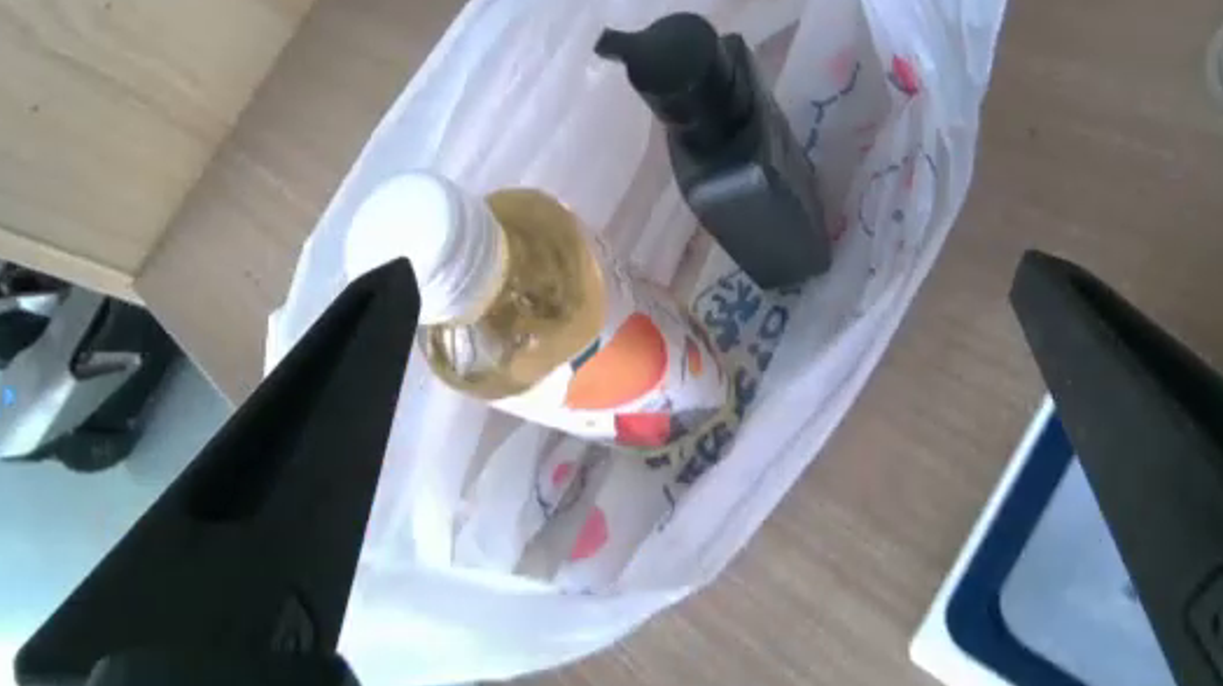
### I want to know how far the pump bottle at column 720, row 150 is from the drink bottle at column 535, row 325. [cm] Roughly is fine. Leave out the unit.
9

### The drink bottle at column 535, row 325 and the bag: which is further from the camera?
bag

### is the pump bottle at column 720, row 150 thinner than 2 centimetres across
Nope.

